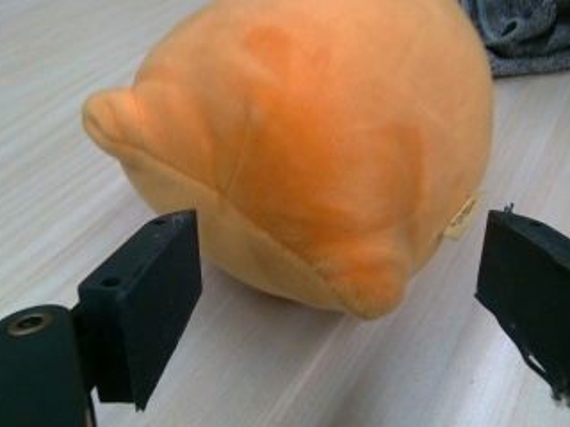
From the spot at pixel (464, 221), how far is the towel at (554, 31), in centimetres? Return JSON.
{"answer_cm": 18.9}
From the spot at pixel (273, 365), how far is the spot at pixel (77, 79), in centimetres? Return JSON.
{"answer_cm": 22.3}
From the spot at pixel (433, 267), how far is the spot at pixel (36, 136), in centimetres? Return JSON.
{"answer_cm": 22.7}
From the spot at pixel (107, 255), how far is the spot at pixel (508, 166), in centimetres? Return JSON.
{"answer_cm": 22.1}
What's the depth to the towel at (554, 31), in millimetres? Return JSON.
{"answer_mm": 267}
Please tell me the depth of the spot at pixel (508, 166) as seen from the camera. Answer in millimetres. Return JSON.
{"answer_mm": 218}
